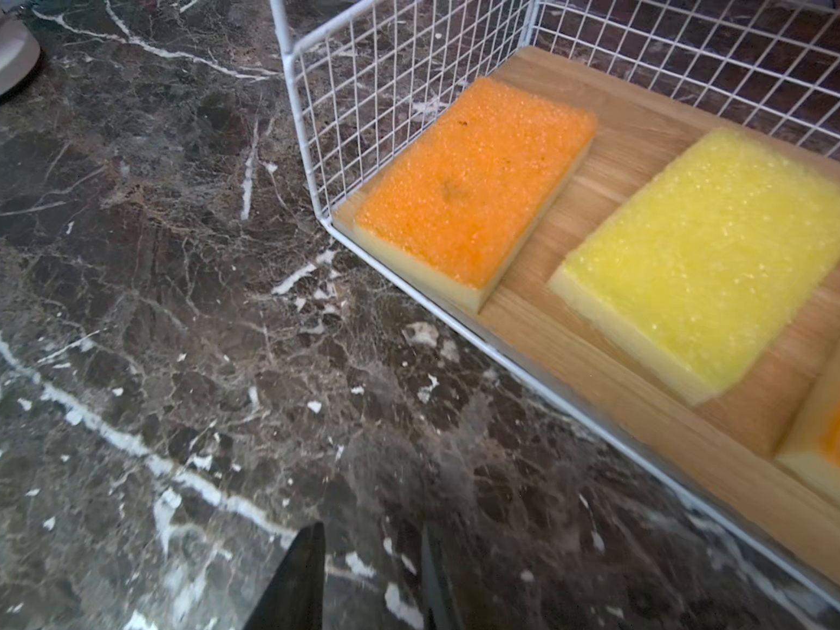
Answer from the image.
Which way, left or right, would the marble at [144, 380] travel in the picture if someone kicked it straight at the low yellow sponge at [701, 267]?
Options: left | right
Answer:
right
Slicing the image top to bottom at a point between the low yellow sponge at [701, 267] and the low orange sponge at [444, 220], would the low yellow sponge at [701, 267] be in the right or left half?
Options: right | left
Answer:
right
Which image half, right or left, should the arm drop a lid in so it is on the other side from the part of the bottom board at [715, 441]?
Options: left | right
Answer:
left
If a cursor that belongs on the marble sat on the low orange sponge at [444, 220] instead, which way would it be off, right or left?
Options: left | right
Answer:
right
